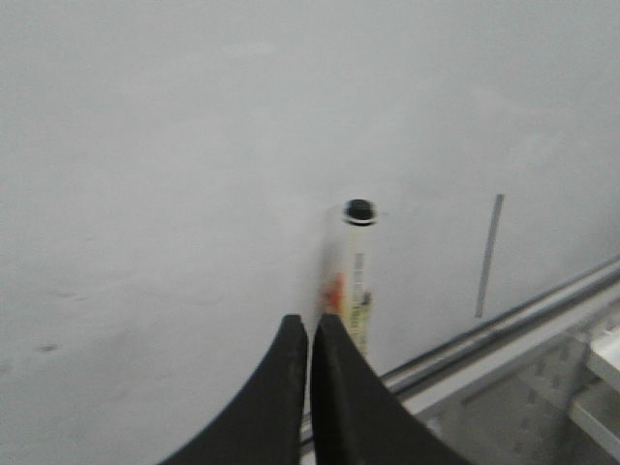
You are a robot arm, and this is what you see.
From the image, the width of the black cap is estimated at 0.014 m.
